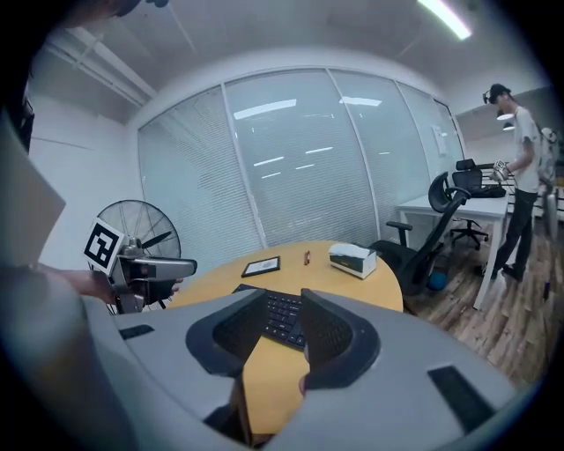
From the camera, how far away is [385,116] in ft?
3.277

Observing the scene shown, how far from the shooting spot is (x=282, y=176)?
1056mm

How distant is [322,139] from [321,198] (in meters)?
0.527

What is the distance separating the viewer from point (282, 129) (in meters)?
1.006

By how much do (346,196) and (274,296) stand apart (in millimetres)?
1031

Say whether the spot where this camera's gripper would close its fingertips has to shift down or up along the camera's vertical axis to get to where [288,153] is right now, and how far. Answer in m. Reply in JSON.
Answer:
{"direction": "up", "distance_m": 0.637}

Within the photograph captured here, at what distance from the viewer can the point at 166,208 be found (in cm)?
104.0

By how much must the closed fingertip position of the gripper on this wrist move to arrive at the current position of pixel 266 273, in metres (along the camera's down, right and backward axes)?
(0.187, -0.070, -0.508)

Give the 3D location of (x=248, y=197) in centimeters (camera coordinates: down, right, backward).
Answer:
(-21.3, -27.6, -106.4)

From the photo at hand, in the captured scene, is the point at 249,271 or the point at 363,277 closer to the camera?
the point at 363,277

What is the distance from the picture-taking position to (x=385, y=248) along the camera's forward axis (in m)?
1.039

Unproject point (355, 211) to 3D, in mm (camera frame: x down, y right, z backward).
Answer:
(-106, 655, -1107)

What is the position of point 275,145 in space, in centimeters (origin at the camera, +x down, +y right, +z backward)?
(-65.4, -6.0, -102.3)

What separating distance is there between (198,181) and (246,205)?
19.42 inches

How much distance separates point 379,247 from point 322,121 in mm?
1275

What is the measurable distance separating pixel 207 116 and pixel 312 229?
1437mm

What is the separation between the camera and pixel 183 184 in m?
1.024

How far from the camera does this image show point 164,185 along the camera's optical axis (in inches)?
39.92

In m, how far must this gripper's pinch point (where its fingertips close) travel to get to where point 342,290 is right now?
0.356

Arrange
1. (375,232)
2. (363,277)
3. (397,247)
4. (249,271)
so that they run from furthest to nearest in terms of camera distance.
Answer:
(375,232)
(397,247)
(249,271)
(363,277)

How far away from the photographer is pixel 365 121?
1008 mm

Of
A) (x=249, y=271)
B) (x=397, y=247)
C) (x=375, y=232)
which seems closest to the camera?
(x=249, y=271)

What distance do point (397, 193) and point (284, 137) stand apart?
4.079ft

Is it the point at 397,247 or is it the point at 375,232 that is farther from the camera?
the point at 375,232

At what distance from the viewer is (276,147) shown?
102.5 cm

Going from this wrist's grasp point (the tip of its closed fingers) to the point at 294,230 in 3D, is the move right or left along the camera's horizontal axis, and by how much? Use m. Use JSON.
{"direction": "right", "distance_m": 0.109}
